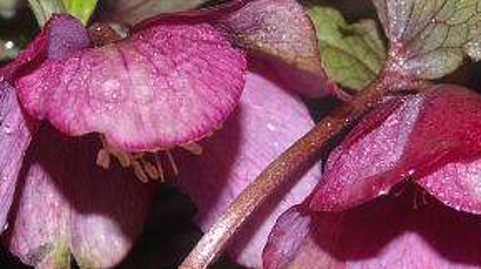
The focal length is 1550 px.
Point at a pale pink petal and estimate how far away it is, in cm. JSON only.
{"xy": [142, 88], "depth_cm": 27.9}
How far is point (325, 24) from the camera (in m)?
0.337
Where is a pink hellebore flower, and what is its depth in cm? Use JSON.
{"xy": [143, 128], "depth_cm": 27.4}
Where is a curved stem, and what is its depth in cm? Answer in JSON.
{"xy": [223, 238], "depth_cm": 29.1}
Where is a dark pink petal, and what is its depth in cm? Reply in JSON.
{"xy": [15, 118], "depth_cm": 28.9}
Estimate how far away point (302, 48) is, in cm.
29.5
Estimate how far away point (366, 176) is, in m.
0.288
